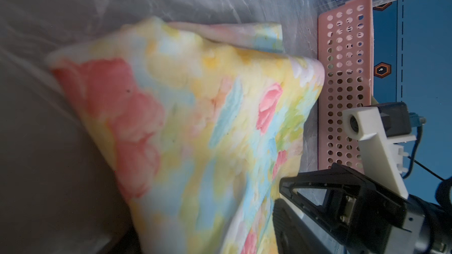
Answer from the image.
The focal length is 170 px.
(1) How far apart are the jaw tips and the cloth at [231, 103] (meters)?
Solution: 0.057 m.
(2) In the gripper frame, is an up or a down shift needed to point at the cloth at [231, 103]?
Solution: Up.
